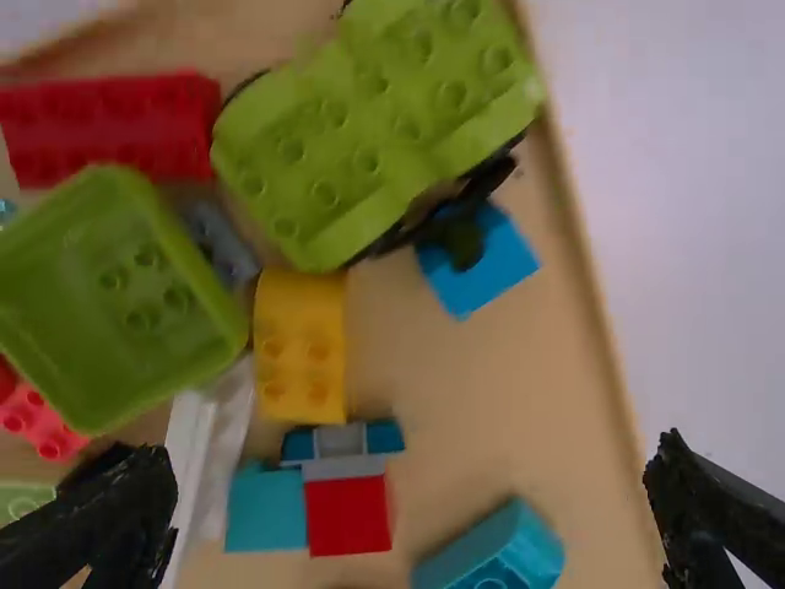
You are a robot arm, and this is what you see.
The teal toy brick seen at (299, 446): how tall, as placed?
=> 0.6 inches
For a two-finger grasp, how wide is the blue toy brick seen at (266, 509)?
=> 1.3 inches
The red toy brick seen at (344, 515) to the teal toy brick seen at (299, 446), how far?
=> 1.3 inches
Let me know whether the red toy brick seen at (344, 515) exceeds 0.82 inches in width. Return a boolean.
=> true
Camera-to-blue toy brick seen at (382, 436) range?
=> 7.5 inches
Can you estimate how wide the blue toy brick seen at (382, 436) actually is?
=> 0.6 inches
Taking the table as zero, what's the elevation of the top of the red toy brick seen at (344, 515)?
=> 1.1 inches
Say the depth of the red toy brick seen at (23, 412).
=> 7.1 inches
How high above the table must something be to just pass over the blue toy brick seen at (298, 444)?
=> 0.6 inches
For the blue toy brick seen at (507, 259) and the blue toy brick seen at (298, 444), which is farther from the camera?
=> the blue toy brick seen at (298, 444)
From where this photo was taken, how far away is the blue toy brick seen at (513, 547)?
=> 7.7 inches
